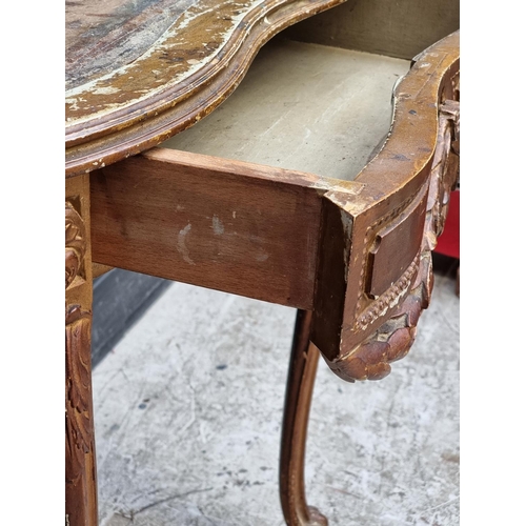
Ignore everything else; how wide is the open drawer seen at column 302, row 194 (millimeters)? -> 420 millimeters
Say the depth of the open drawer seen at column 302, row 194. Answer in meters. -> 1.393 meters
